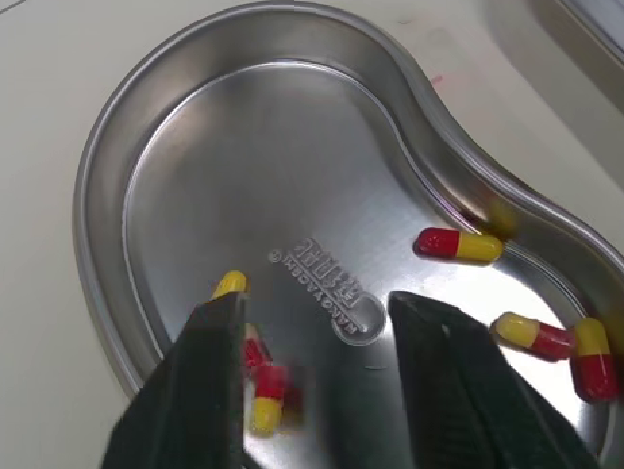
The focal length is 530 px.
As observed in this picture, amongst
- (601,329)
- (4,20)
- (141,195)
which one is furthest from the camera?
(4,20)

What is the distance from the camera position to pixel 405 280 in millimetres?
154

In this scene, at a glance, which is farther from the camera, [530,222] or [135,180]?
[135,180]

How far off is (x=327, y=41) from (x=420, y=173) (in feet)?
0.17

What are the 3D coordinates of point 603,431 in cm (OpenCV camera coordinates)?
(6.9, 4.7, 13.0)

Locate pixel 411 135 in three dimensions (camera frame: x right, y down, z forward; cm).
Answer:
(2.8, -2.8, 15.8)

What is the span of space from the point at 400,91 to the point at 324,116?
1.04 inches

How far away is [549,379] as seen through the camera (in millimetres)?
138

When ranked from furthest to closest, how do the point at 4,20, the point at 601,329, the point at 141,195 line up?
the point at 4,20 > the point at 141,195 > the point at 601,329

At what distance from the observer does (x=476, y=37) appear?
0.611 feet

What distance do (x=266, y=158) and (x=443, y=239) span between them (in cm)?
6.2

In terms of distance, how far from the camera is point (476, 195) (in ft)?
0.49

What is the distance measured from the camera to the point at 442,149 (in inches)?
5.96

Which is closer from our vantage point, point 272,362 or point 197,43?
point 272,362

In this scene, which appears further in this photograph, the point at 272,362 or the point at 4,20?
the point at 4,20

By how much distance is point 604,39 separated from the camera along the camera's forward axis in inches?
5.95

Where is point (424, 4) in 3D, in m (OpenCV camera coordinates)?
(0.039, -0.080, 0.193)

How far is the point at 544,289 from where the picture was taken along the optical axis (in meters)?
0.14

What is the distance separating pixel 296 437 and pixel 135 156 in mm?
101

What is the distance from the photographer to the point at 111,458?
0.06 meters

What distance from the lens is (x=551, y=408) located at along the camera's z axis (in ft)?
0.22

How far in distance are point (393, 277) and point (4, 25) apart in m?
0.19

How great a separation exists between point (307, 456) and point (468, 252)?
2.75 inches
